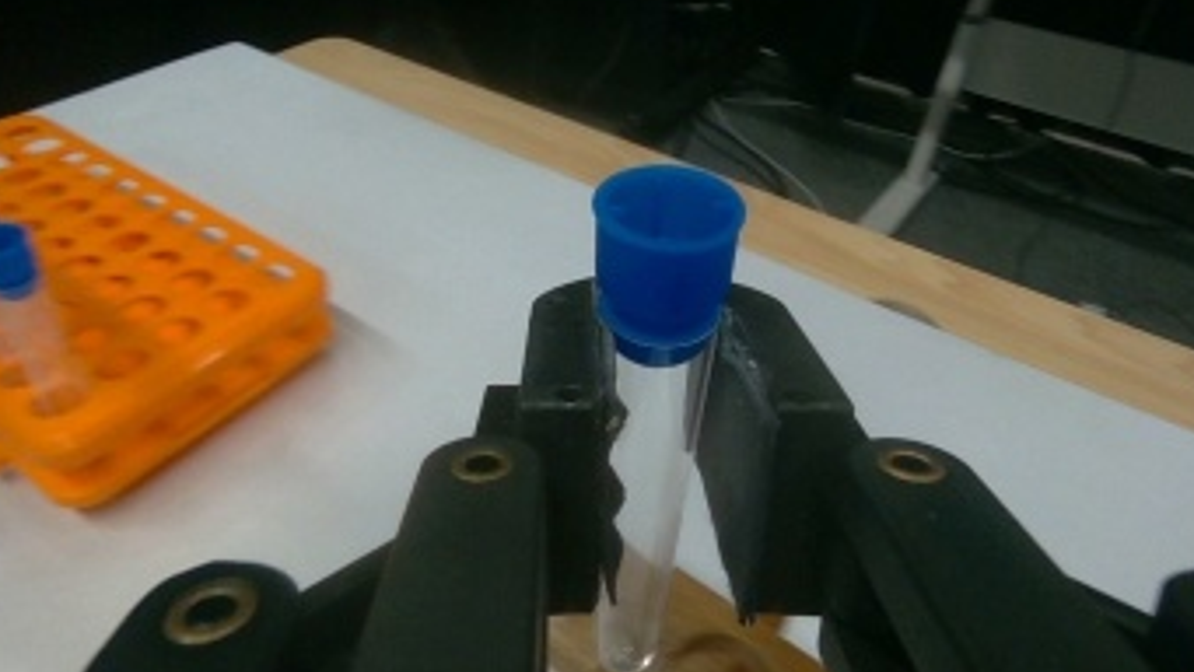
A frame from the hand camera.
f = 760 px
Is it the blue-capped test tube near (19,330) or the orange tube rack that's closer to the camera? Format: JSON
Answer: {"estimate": "blue-capped test tube"}
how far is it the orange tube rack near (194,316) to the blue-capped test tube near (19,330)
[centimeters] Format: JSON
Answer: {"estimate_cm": 6.7}
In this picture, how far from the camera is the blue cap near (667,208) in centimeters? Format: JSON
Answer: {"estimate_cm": 7.1}
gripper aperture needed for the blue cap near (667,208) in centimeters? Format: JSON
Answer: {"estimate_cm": 1.2}
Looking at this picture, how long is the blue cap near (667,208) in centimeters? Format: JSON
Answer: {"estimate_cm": 1.9}
